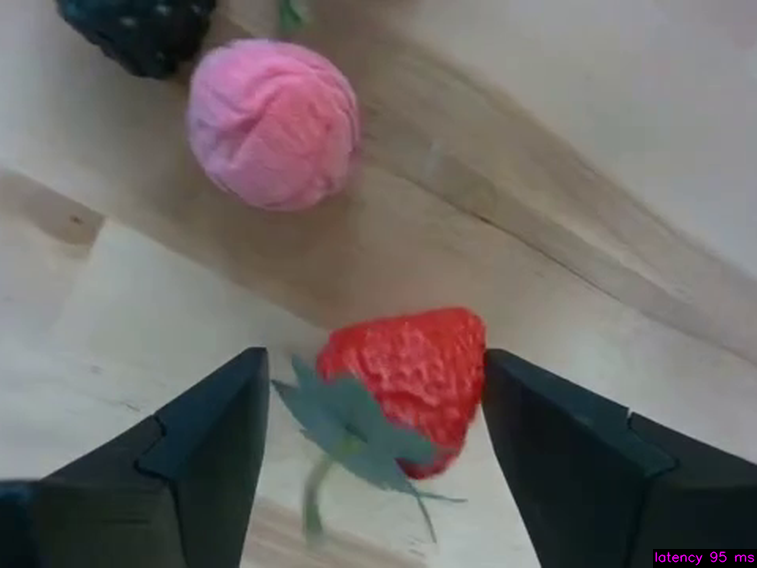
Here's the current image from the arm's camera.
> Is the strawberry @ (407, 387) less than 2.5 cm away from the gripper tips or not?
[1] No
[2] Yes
2
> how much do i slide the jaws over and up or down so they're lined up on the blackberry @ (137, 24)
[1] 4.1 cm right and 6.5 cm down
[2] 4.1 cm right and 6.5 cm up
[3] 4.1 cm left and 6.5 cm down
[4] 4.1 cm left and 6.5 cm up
4
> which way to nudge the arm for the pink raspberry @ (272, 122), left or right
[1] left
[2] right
1
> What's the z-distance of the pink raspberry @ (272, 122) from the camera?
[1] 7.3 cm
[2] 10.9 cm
1
